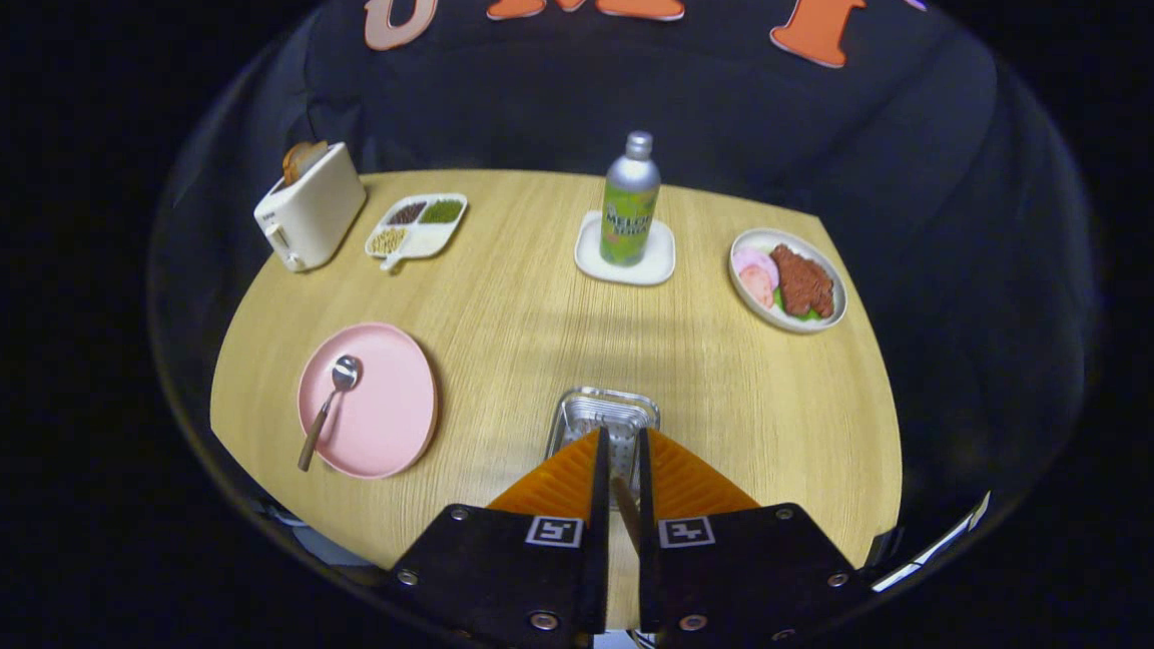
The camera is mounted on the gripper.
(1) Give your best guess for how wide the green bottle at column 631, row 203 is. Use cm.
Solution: 5.9cm
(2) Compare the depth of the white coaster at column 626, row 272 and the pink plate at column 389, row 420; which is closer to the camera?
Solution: the pink plate
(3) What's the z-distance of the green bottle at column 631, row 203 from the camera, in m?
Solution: 0.342m
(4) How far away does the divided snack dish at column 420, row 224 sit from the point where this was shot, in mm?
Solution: 438mm
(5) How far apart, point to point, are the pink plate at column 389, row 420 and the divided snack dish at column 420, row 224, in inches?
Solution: 13.6in
